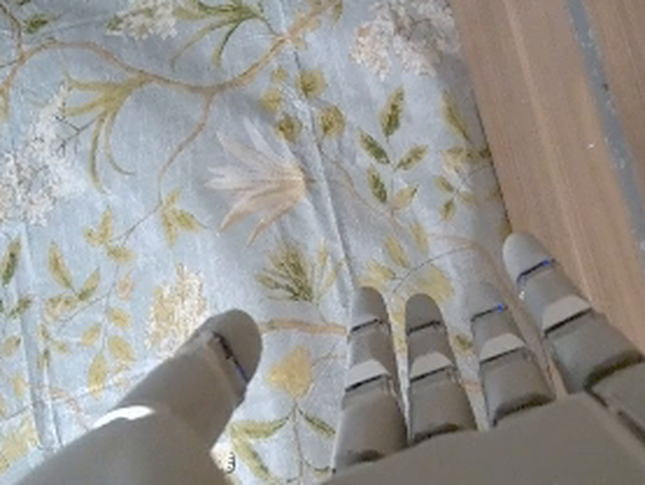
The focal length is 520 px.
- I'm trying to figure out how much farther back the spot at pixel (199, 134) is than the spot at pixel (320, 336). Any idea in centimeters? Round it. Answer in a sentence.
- With the spot at pixel (320, 336) set to zero depth, the spot at pixel (199, 134) sits at 9 cm.
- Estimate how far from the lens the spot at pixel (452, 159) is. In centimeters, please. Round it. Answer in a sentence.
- Measured from the camera, the spot at pixel (452, 159) is 51 cm away.
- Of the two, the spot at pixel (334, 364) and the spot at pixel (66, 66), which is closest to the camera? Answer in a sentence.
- In the comparison between the spot at pixel (334, 364) and the spot at pixel (66, 66), the closer to the camera is the spot at pixel (334, 364).
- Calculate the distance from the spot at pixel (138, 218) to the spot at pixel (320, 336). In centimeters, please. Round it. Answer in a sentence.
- The Euclidean distance from the spot at pixel (138, 218) to the spot at pixel (320, 336) measures 22 cm.
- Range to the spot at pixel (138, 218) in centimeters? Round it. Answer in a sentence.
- From the look of it, the spot at pixel (138, 218) is 55 cm from the camera.
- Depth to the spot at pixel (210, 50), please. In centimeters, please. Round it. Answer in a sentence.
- Along the camera's viewing axis, the spot at pixel (210, 50) is 60 cm out.
